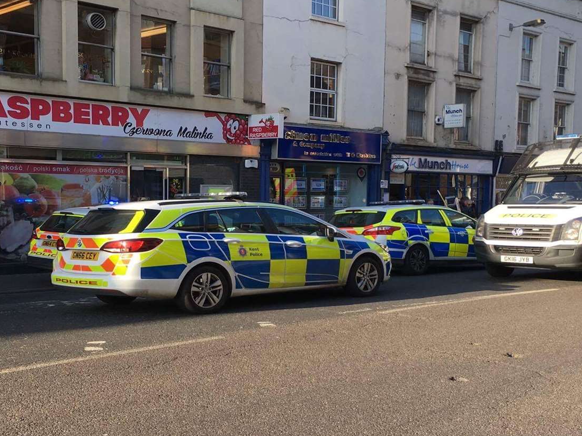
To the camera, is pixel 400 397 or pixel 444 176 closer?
pixel 400 397

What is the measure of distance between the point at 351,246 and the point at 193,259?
9.26 feet

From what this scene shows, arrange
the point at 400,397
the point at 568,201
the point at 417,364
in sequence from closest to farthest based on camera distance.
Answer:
the point at 400,397, the point at 417,364, the point at 568,201

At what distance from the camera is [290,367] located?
21.2 feet

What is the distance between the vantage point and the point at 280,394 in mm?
5601

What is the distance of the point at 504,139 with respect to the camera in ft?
90.1

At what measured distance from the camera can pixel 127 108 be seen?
16947 millimetres

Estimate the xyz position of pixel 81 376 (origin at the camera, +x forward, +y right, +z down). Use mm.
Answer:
(5993, -1708, 1296)

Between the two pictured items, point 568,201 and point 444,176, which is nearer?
point 568,201

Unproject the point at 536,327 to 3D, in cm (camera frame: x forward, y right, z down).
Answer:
(866, 280, 125)

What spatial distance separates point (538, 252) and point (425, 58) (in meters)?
13.4

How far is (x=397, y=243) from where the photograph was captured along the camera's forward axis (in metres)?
14.7

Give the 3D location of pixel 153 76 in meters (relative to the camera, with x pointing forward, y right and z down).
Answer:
(17.90, -3.34, -3.44)

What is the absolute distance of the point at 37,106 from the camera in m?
15.5

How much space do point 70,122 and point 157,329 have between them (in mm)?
9204

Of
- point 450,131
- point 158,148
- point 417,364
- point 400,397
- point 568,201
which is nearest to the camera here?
point 400,397

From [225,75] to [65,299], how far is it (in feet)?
32.7

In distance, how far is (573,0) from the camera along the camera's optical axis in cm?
2940

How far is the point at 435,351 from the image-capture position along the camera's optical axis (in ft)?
23.7

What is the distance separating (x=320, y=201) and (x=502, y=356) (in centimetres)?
1517

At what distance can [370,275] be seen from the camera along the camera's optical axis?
1122 centimetres

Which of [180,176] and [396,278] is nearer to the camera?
[396,278]

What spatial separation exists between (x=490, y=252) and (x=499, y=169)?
14.9 m
